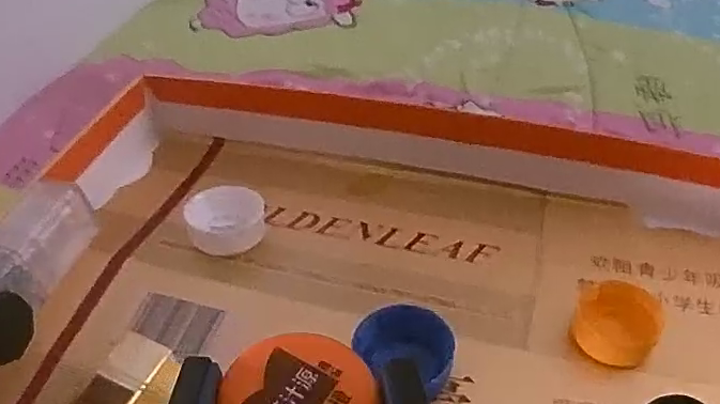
Q: Locate a small orange cap with one point.
A: (615,324)
Q: Locate the white cap with one point.
A: (223,217)
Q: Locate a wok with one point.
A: no wok in this image
Q: Find a blue cap and give the pixel.
A: (404,339)
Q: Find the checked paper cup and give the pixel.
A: not in view
